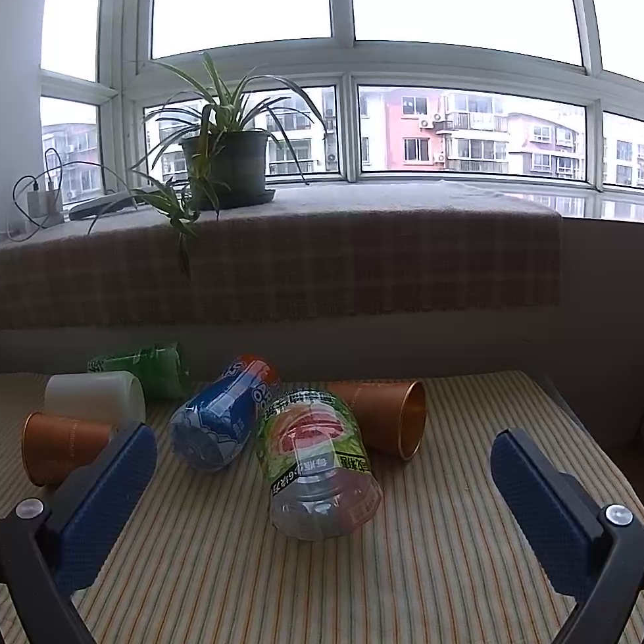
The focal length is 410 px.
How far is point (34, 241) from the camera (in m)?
0.491
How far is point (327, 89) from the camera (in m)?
1.173
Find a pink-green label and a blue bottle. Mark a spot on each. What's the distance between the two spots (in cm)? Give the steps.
Pink-green label: pixel (318, 458), depth ≈ 25.2 cm
Blue bottle: pixel (222, 419), depth ≈ 33.3 cm
Gap in the image plane ≈ 8.3 cm
Depth gap = 33.3 − 25.2 = 8.1 cm
Straight-line distance = √(gap in the image plane² + depth gap²) = √(8.3² + 8.1²) = 11.6 cm
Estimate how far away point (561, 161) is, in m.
1.301
